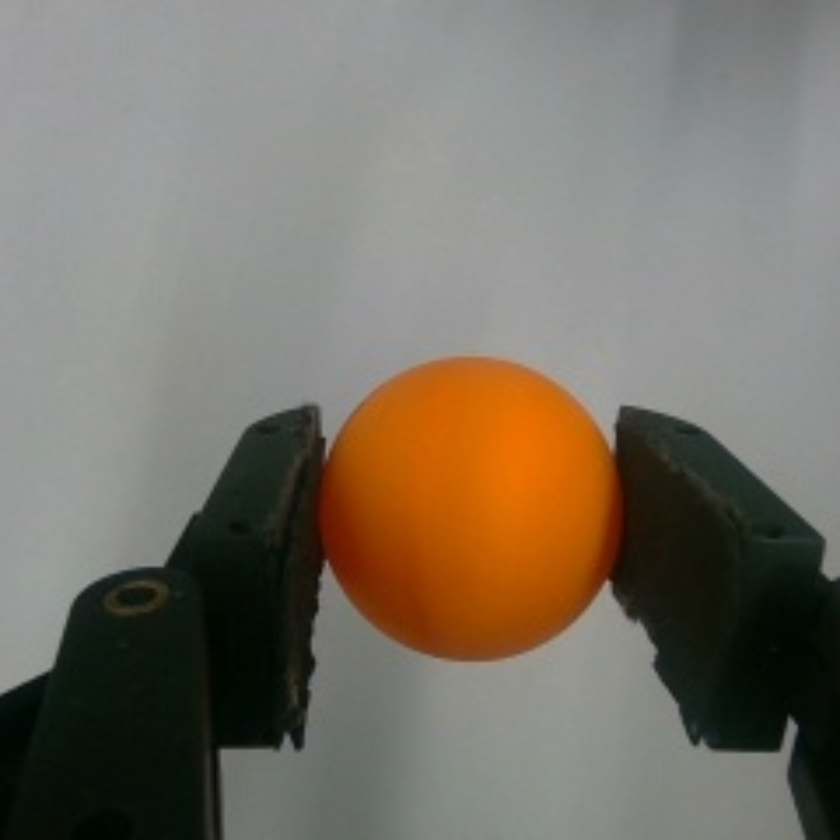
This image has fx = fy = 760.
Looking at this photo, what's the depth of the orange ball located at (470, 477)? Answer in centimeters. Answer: About 7.8 centimeters from the camera.
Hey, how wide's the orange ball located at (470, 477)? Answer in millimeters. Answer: Approximately 34 millimeters.
